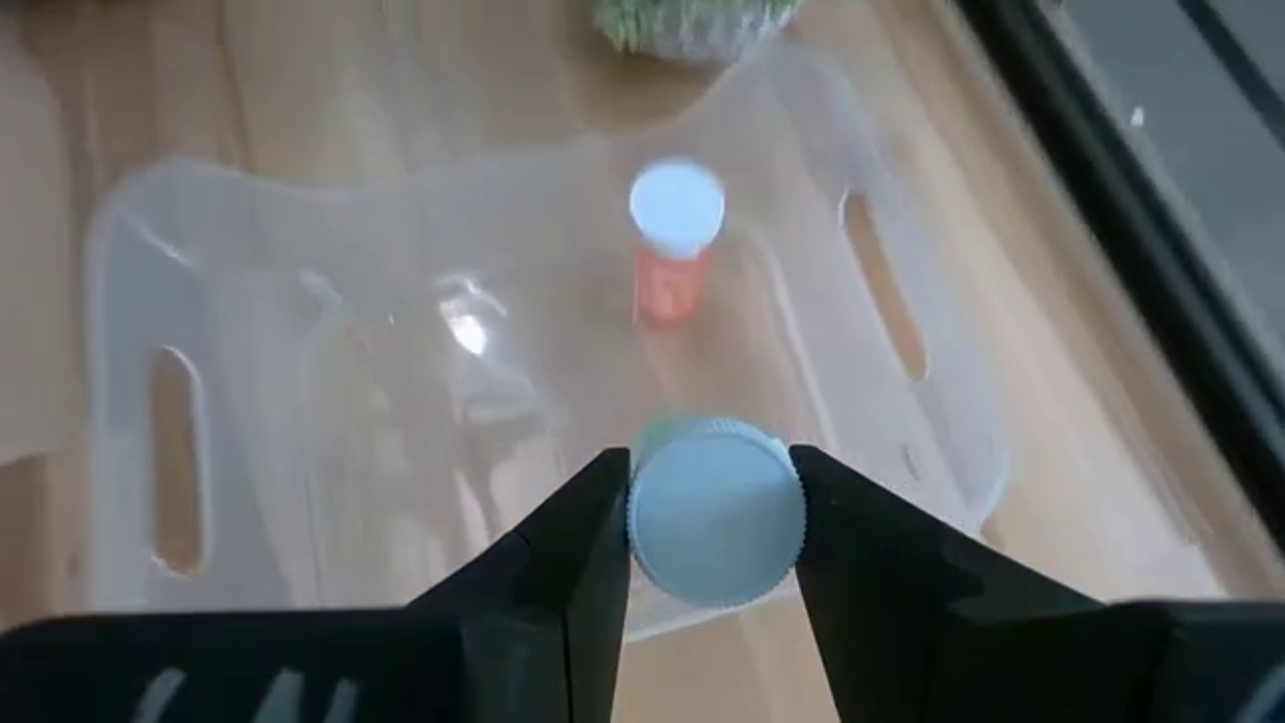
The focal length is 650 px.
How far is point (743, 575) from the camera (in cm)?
8.8
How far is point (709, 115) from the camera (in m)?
0.24
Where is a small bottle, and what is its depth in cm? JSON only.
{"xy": [675, 193], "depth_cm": 16.5}
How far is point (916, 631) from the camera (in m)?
0.06
